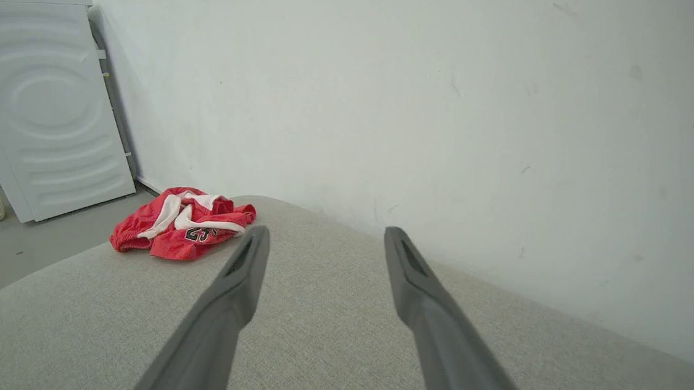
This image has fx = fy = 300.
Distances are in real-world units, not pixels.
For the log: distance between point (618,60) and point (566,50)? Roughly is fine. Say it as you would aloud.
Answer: five centimetres
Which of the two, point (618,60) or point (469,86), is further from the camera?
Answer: point (469,86)
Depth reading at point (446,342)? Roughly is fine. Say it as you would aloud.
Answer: seven centimetres
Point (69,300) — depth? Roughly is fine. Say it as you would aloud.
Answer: thirty-two centimetres
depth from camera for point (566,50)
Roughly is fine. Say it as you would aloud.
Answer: thirty-seven centimetres
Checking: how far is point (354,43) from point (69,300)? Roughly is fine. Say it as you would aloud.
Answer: fifty-six centimetres
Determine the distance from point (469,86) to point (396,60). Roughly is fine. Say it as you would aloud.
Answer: thirteen centimetres
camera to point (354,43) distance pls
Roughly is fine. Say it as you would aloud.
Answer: fifty-four centimetres
